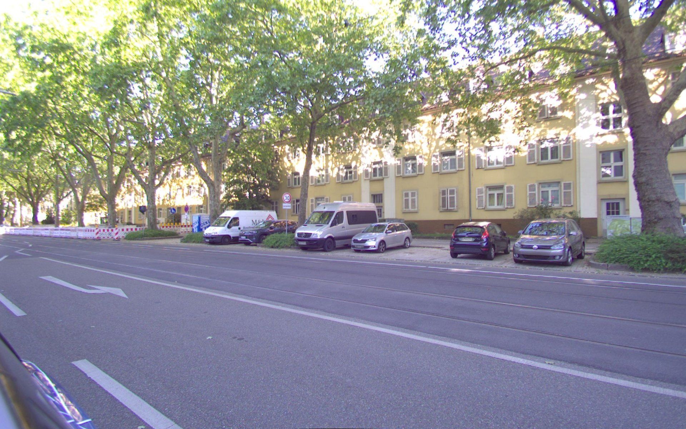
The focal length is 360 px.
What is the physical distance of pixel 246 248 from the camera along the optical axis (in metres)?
22.5

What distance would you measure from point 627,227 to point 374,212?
12.1 m

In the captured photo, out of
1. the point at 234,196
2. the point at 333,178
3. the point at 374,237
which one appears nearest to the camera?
the point at 374,237

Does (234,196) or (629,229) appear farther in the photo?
(234,196)

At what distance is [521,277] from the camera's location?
29.1 ft

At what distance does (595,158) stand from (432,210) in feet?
36.6

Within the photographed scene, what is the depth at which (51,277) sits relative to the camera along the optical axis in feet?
32.8

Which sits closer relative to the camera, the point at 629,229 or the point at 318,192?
the point at 629,229

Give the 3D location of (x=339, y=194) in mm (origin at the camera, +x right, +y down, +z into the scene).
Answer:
(214, -1791, 34970)

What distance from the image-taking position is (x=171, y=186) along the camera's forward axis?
5507cm

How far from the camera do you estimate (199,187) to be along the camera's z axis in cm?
5036

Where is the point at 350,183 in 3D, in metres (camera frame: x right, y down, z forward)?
(1.25, -2.79, 34.09)

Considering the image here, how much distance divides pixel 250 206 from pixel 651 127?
104 feet

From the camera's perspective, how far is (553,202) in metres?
23.7

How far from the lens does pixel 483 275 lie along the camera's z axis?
30.4 feet

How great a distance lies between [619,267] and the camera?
11.0 meters

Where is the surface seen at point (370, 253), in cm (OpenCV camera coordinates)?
(163, 196, 1789)

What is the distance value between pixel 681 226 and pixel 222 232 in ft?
74.5

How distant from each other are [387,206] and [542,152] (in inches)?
487

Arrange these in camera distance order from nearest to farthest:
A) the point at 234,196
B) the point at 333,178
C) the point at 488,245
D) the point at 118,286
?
1. the point at 118,286
2. the point at 488,245
3. the point at 333,178
4. the point at 234,196

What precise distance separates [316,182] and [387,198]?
8.86 metres

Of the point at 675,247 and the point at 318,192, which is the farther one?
the point at 318,192

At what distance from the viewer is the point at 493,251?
1405 cm
